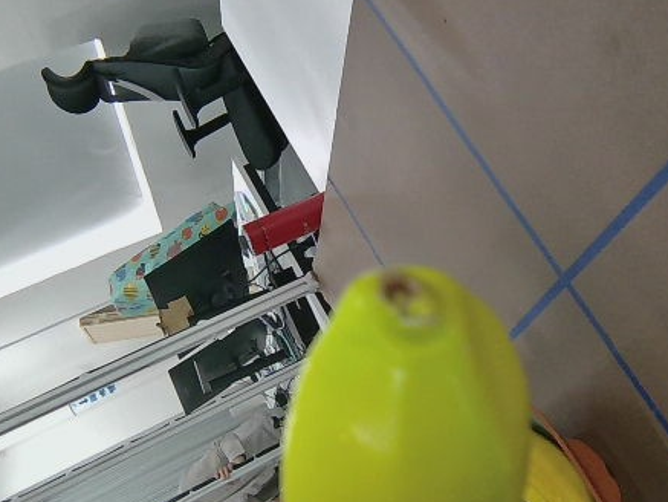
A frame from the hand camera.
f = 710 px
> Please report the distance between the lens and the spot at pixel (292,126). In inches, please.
62.3 in
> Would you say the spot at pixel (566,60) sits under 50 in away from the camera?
Yes
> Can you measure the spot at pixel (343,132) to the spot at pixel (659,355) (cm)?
56.9 cm
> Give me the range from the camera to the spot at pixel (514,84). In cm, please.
59.9 cm
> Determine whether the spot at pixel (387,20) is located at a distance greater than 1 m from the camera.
No
